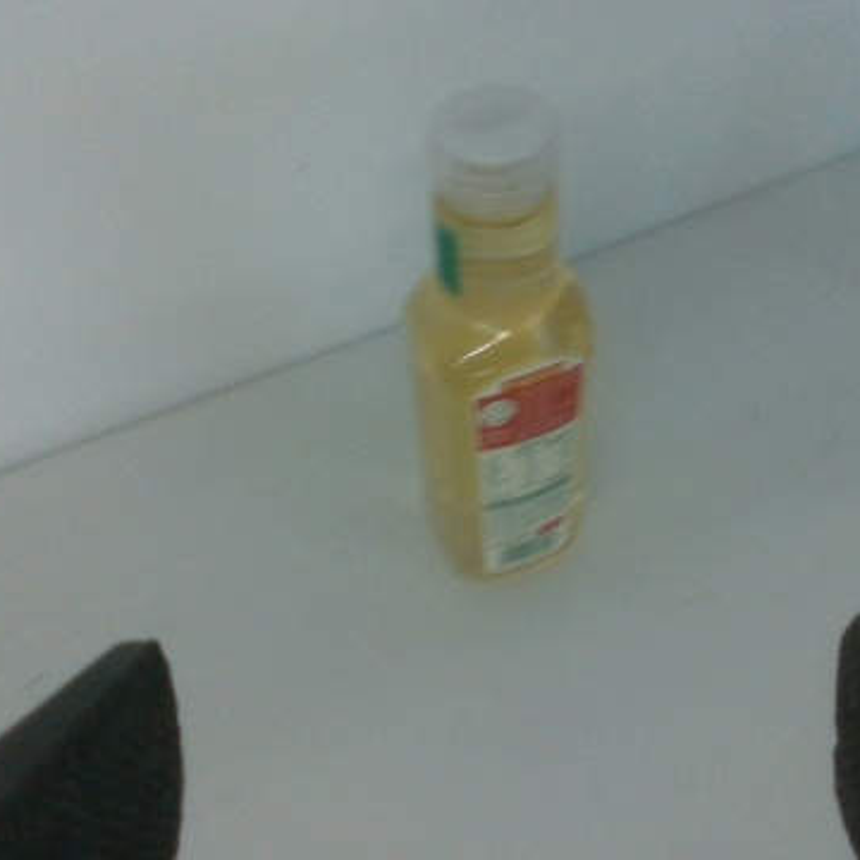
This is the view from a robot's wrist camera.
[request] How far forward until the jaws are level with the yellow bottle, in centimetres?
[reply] roughly 24.8 centimeters
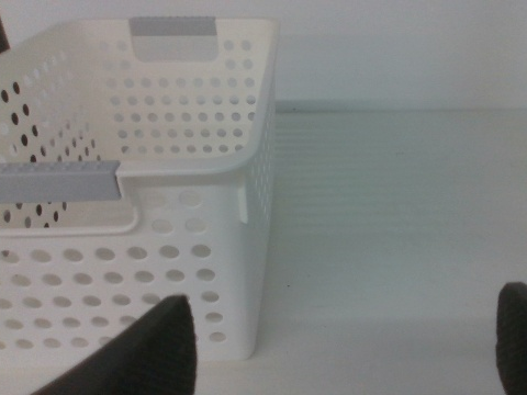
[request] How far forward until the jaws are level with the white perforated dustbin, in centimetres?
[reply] roughly 11.6 centimeters
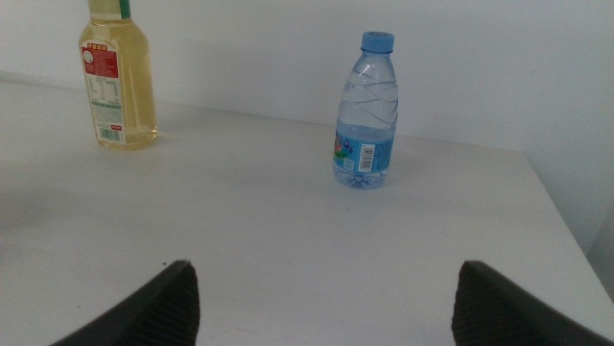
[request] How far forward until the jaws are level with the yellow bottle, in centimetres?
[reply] roughly 38.5 centimeters
